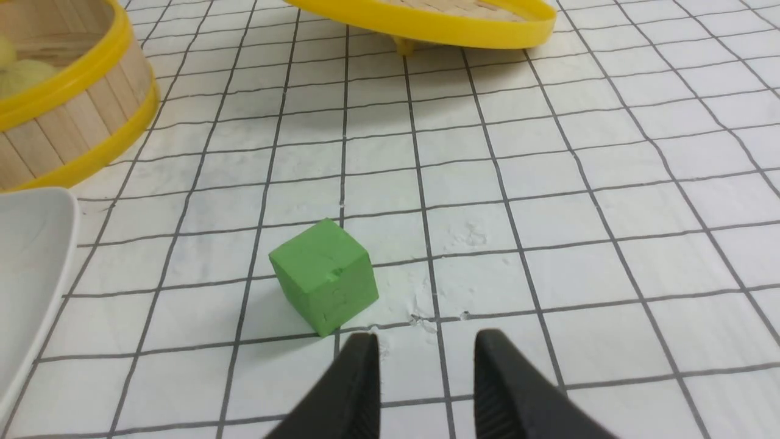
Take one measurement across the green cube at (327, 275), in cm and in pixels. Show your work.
True size ≈ 4.5 cm
Edges: (298, 235), (356, 314)
Size in pixels = √((356 - 298)² + (314 - 235)²) = 98 px
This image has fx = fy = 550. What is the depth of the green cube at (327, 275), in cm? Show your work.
Depth = focal length × true size / size in pixels = 550 × 4.5 / 98 = 25.3 cm
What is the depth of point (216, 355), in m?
0.250
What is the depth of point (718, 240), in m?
0.268
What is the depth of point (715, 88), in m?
0.366
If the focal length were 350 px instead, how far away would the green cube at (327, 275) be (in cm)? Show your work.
Depth = focal length × true size / size in pixels = 350 × 4.5 / 98 = 16.1 cm
